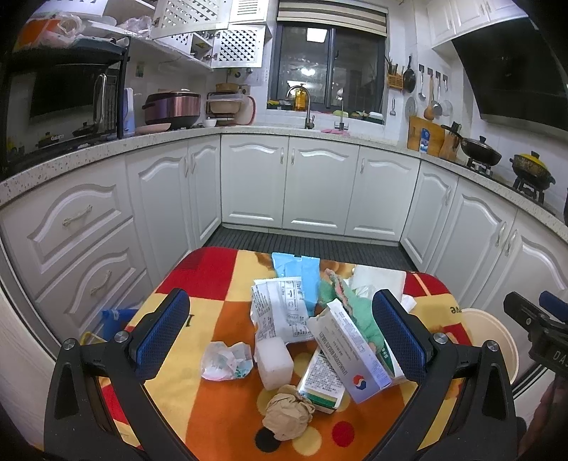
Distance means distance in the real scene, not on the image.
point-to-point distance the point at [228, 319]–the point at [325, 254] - 1.2 m.
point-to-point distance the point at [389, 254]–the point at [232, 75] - 2.0 m.
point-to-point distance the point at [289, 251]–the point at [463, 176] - 1.1 m.
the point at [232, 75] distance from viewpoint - 1.5 m.
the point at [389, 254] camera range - 1.5 m.
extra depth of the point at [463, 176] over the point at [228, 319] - 0.5 m.
